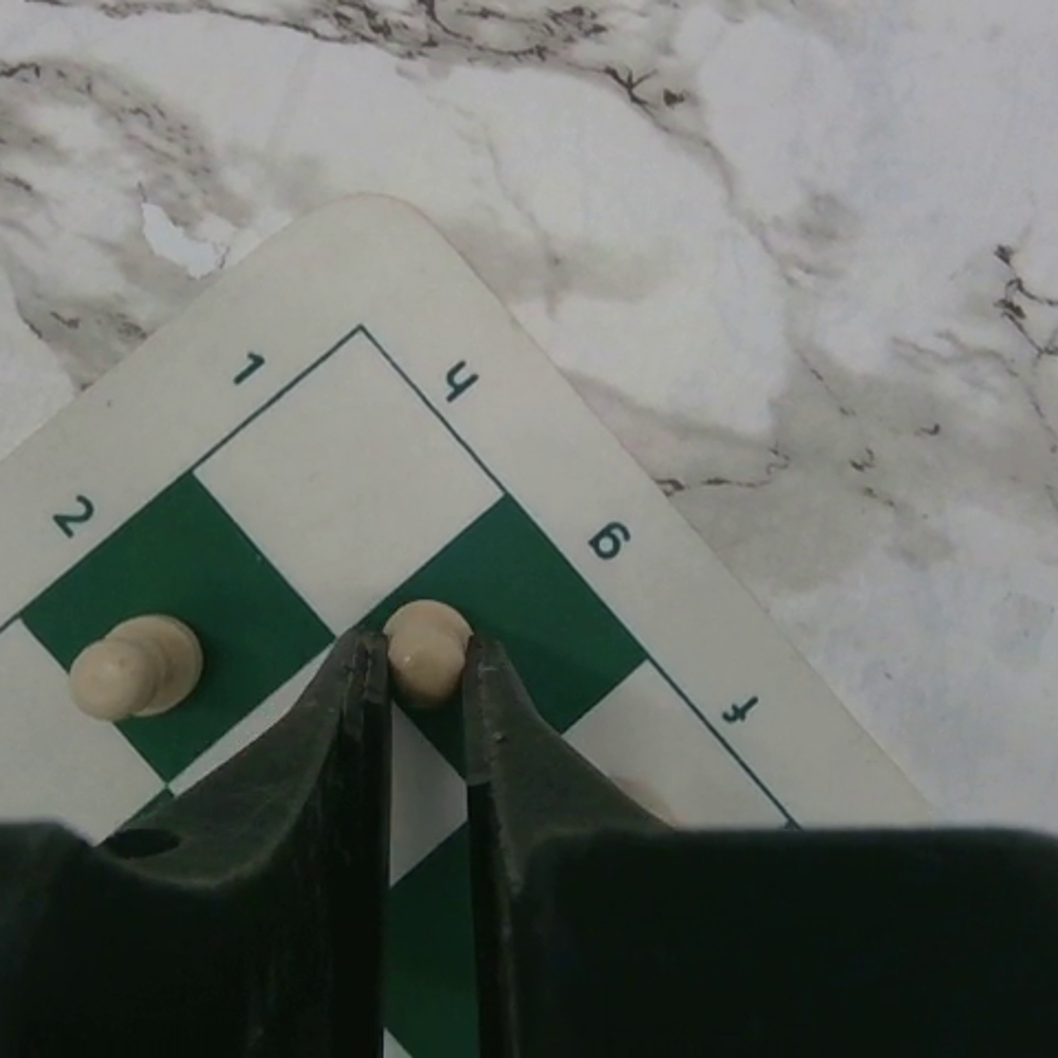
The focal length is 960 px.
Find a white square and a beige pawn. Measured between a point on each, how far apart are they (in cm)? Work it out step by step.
White square: at (344, 479), depth ≈ 16.1 cm
Beige pawn: at (137, 671), depth ≈ 13.2 cm
Gap across the image ≈ 3.8 cm
Depth gap = 16.1 - 13.2 = 2.9 cm
Total distance = √(gap across the image² + depth gap²) = √(3.8² + 2.9²) = 4.8 cm
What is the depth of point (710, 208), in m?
0.17
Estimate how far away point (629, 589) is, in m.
0.16
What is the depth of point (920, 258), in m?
0.17
